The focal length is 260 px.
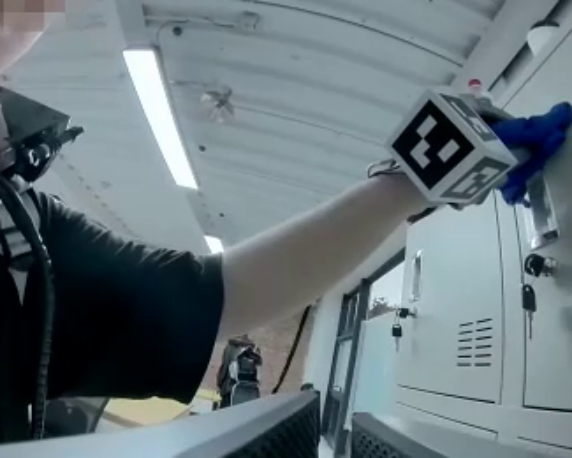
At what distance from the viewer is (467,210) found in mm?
367

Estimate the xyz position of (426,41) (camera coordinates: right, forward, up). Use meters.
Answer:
(0.654, 1.114, 0.981)

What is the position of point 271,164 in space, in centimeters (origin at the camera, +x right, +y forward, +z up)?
(-12.6, 231.0, 54.9)

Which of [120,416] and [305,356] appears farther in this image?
[305,356]

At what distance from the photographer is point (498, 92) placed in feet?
3.074

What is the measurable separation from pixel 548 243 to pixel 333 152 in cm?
190.9

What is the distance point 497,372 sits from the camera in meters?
0.207

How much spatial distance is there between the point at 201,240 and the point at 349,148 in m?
2.747

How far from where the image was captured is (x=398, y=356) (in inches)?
17.91

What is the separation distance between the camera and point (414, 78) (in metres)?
1.314

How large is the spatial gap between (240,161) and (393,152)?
89.21 inches

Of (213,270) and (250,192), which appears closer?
(213,270)

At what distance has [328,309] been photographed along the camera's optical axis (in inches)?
154.58

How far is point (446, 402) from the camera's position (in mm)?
271

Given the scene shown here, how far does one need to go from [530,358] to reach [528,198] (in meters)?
0.188

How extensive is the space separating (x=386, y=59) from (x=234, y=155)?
143.1 centimetres

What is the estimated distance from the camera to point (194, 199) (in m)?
3.081

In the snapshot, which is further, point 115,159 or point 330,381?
point 330,381

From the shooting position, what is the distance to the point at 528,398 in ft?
0.501

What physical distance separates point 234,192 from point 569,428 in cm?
287.0

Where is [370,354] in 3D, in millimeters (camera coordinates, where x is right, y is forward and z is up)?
(911, 2625, -1395)

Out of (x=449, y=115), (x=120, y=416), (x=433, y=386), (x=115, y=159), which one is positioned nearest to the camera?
(x=449, y=115)

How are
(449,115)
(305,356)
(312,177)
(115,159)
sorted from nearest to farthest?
1. (449,115)
2. (312,177)
3. (115,159)
4. (305,356)
